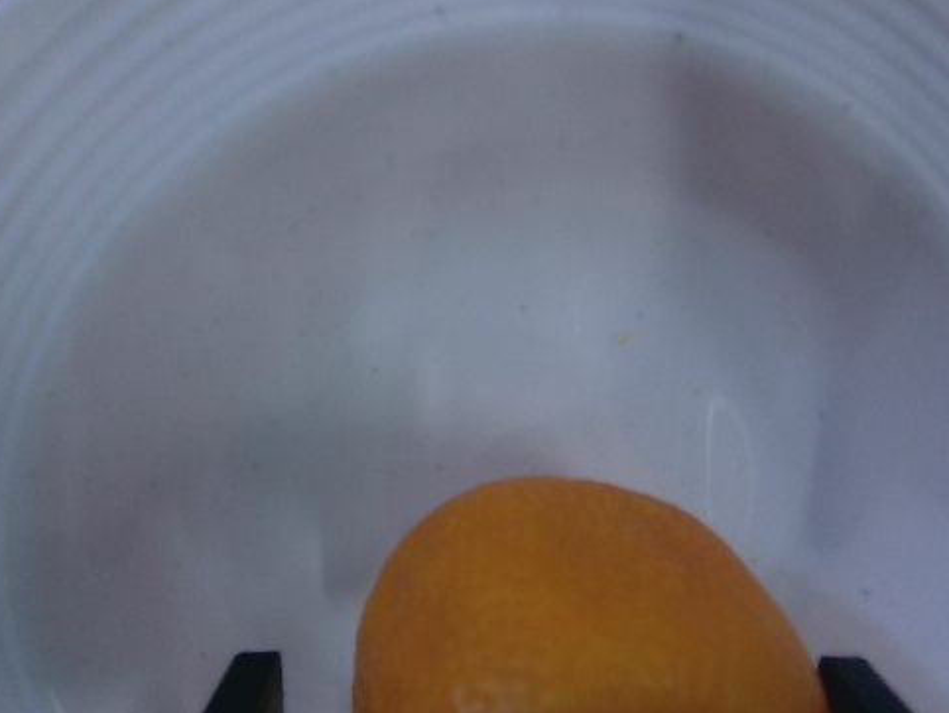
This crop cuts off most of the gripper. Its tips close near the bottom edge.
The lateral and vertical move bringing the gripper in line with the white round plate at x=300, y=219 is 3.7 cm to the left and 8.2 cm up.
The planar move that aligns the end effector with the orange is 0.1 cm to the right and 2.9 cm up.
